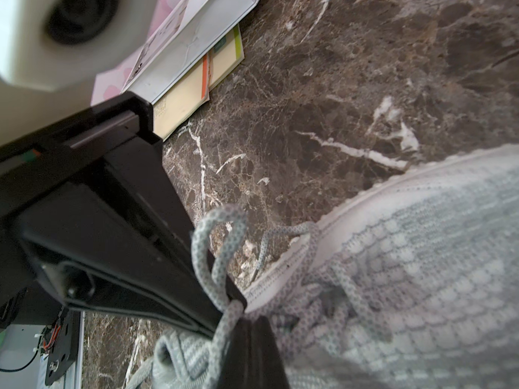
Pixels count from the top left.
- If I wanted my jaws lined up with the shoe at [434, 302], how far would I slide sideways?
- 7.2 centimetres to the right.
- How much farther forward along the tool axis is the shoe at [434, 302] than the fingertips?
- Approximately 0.8 centimetres.
